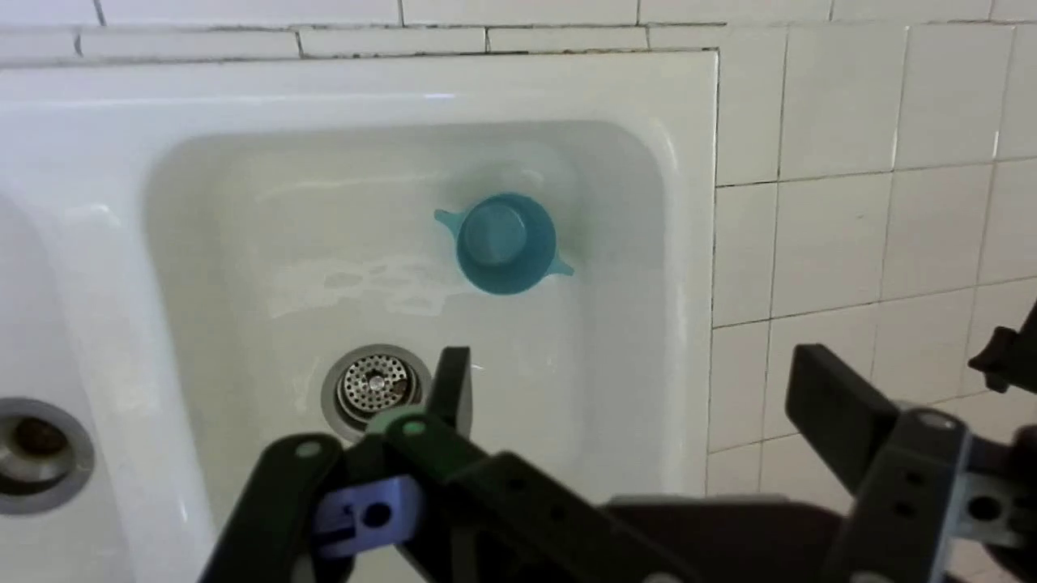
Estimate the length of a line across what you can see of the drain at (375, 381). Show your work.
Physical span ≈ 10.9 cm
Endpoints: (324, 412), (417, 358)
Span in pixels = √((417 - 324)² + (412 - 358)²) = 108 px
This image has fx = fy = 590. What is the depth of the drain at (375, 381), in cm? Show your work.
Depth = focal length × physical span / span in pixels = 590 × 10.9 / 108 = 59.5 cm
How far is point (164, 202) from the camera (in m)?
0.399
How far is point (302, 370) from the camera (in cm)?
59.0
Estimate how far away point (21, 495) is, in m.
0.544
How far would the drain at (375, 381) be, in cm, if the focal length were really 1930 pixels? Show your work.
Depth = focal length × physical span / span in pixels = 1930 × 10.9 / 108 = 194.8 cm
